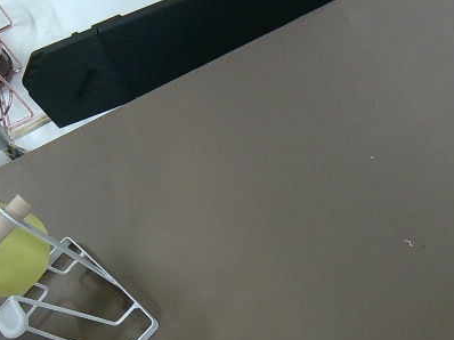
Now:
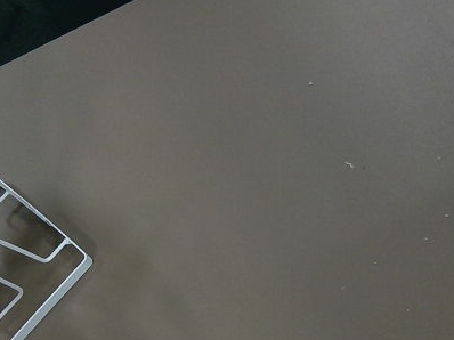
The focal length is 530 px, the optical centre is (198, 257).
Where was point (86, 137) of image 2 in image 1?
[153, 202]
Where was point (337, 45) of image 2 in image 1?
[399, 118]
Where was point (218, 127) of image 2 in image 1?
[280, 197]
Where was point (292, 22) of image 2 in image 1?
[355, 93]
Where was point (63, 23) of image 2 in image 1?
[131, 83]
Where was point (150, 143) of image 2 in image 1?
[214, 210]
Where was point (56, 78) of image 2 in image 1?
[126, 142]
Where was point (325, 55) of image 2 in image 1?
[387, 128]
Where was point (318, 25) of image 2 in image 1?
[381, 98]
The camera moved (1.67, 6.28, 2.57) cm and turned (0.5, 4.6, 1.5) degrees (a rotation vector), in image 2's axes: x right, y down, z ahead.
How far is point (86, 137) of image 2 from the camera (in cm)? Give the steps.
In image 1: (153, 202)
Lens distortion: small
Corrected for the turn = (153, 202) rotated by (-0.5, -4.6, -1.5) degrees = (108, 208)
Shift in y = 208 - 137 = 71 px
Pixels from centre = 208 - 257 = -49 px
Depth = (focal length * move down - pixels from centre * move ahead) / shift = (530 * 6.28 - (-49) * 2.57) / 71 = (3328.4 - (-125.93)) / 71 = 3454.33 / 71 = 48.7 cm
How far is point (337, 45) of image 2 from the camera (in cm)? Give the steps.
In image 1: (399, 118)
Lens distortion: small
Corrected for the turn = (399, 118) rotated by (-0.5, -4.6, -1.5) degrees = (348, 122)
Shift in y = 122 - 45 = 77 px
Pixels from centre = 122 - 257 = -135 px
Depth = (focal length * move down - pixels from centre * move ahead) / shift = (530 * 6.28 - (-135) * 2.57) / 77 = (3328.4 - (-346.95)) / 77 = 3675.35 / 77 = 47.7 cm
